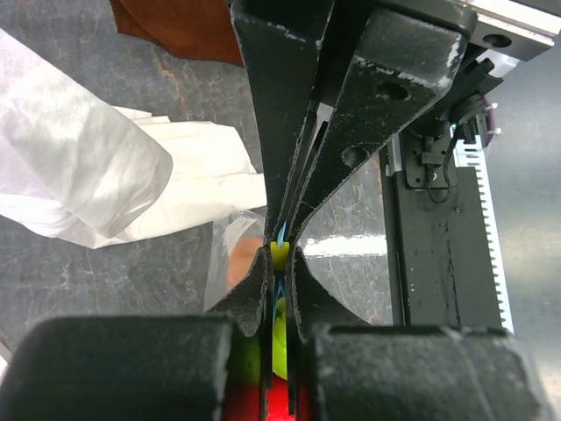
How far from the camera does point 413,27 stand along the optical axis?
0.07m

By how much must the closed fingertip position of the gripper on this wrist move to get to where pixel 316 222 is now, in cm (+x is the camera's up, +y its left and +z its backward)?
(0.5, -4.2, -29.6)

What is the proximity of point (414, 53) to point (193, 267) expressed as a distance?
39.6cm

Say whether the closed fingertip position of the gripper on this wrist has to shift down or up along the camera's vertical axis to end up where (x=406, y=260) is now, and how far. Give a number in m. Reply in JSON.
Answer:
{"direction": "down", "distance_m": 0.043}

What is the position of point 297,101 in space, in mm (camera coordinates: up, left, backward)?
(31, -3, -95)

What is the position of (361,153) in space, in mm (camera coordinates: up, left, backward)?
(18, -24, -107)

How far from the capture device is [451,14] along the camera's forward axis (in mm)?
67

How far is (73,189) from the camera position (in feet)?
0.55

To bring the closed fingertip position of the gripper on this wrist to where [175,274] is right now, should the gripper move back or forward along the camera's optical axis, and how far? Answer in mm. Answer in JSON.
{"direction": "forward", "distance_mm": 275}

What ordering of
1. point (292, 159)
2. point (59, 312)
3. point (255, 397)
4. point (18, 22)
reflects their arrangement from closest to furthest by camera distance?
point (255, 397) < point (292, 159) < point (59, 312) < point (18, 22)

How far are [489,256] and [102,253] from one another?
49.1 centimetres

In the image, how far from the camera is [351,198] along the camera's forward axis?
45.5 cm

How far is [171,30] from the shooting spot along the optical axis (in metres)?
0.47

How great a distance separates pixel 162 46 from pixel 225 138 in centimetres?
18.1

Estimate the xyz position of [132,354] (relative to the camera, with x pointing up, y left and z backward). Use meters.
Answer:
(-0.013, 0.014, -0.032)

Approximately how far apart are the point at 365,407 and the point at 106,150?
196mm

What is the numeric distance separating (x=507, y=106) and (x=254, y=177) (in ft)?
1.26

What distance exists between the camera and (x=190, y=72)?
49.8cm

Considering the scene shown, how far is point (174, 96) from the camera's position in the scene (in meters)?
0.49

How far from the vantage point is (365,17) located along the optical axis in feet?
0.25

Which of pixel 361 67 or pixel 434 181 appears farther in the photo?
pixel 434 181

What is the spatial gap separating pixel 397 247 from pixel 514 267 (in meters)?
0.15

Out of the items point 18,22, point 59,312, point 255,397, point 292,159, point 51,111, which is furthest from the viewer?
point 18,22

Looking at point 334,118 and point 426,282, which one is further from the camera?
point 426,282

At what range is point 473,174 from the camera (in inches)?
18.37

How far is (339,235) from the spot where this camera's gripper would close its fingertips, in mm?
302

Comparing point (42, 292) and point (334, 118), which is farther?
point (42, 292)
